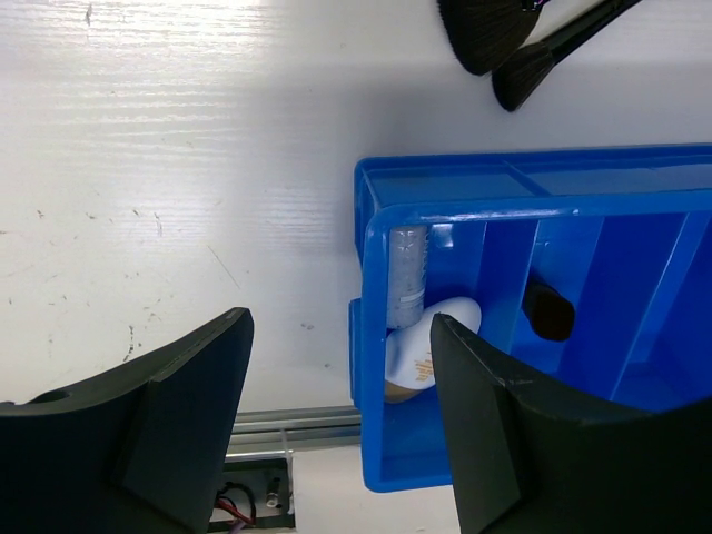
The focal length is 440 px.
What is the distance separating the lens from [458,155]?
0.258 m

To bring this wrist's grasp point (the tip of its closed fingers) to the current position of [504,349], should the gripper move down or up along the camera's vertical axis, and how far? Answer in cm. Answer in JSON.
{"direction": "down", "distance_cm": 3.2}

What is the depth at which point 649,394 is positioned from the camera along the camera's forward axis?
1.095 feet

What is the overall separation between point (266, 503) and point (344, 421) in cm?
11.9

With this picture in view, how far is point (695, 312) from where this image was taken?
316mm

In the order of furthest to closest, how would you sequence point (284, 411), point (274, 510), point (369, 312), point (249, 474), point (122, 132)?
point (274, 510) → point (249, 474) → point (284, 411) → point (122, 132) → point (369, 312)

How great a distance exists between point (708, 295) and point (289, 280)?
29.3 cm

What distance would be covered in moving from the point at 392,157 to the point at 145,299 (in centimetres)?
18.1

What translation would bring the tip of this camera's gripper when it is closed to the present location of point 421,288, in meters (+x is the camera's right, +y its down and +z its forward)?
(0.045, -0.006, 0.113)

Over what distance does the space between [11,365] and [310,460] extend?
0.235 meters

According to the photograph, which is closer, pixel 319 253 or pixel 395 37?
pixel 395 37

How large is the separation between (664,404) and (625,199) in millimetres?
221

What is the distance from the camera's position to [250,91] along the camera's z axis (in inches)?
8.93

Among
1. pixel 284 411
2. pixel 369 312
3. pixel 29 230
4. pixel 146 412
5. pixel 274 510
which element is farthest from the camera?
pixel 274 510

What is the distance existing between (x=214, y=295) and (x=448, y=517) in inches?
13.89

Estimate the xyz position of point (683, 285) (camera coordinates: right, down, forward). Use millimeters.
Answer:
(246, 11, 324)

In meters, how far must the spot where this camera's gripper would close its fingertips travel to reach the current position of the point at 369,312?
0.058

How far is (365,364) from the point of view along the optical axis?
0.223 m

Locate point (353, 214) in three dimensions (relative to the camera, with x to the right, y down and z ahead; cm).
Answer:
(-0.2, -3.5, 26.9)

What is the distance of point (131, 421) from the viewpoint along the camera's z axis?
0.074 metres

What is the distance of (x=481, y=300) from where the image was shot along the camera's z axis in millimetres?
297

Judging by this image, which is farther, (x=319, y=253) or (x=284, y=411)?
(x=284, y=411)

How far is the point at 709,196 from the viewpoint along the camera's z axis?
194 mm

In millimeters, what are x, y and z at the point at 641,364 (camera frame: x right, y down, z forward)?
(238, 78, 360)

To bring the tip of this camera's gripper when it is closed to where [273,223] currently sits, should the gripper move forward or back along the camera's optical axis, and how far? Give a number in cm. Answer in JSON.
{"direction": "forward", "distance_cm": 11.6}

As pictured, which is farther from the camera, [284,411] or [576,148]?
[284,411]

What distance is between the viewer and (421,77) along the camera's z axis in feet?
0.767
